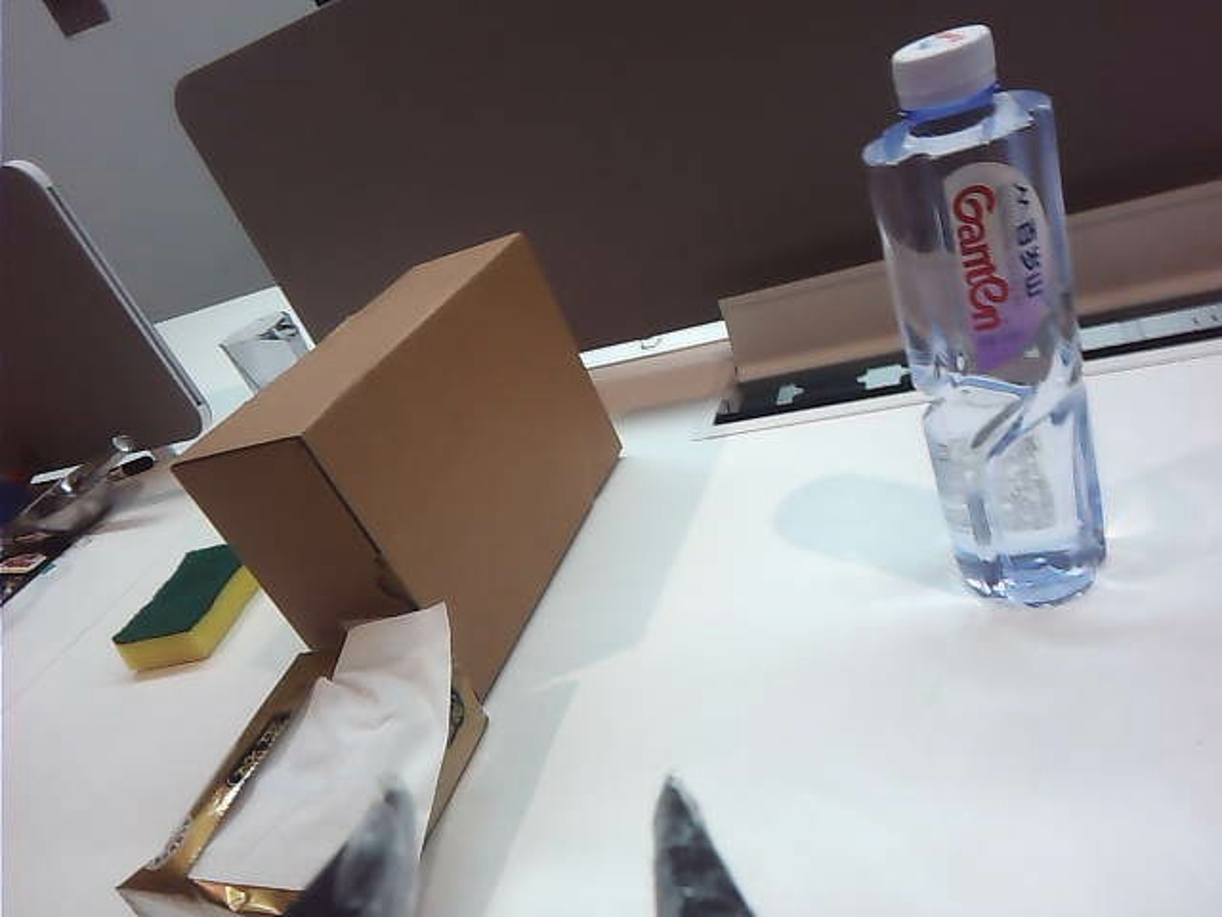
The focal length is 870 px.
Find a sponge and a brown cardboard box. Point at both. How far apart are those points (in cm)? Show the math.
Sponge: pixel (197, 602), depth ≈ 61.7 cm
Brown cardboard box: pixel (426, 463), depth ≈ 43.7 cm
Gap across the image ≈ 22.5 cm
Depth gap = 61.7 - 43.7 = 18.0 cm
Total distance = sqrt(gap across the image^2 + depth gap^2) = sqrt(22.5^2 + 18.0^2) = 28.8 cm
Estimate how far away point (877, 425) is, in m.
0.539
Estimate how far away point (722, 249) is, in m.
0.655
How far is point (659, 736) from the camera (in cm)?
39.3
